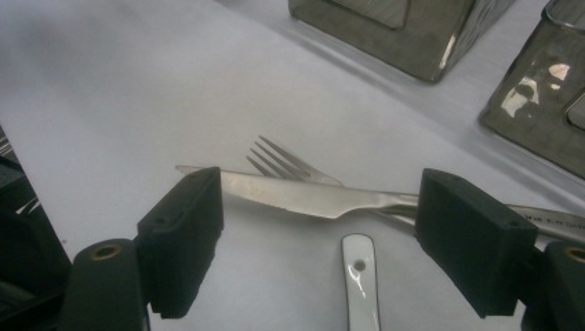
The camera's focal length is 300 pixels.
Report the depth value at the spot at (91, 93). Answer in centimeters. Tell me briefly.
Roughly 24.9 cm.
closest to cam between the spot at (250, 294) and the fork located at (283, 162)? Answer in a sentence.
The spot at (250, 294) is closest.
What is the distance between the white handle located at (359, 275) and the knife located at (304, 197), measured point to point (centimeters)? Tell me briefly.
Estimated: 4.9 cm.
What distance is the knife located at (304, 197) from the camera at (centimeters)? Answer in a sentence.
It's roughly 16.7 cm from the lens.
how far is the spot at (180, 73) from the fork located at (283, 162) in real life
Answer in centimeters. Tell me briefly.
About 12.7 cm.
The white handle located at (359, 275) and the spot at (180, 73): which is further from the camera? Tell me briefly.
Farther: the spot at (180, 73)
In this picture, how far from the camera is the spot at (313, 218) (centimeters)? Answer in a sentence.
It's 17.7 cm away.
Next, the distance between the spot at (250, 294) and the spot at (537, 199). Answer in centimeters. Answer in a sentence.
That's roughly 17.0 cm.
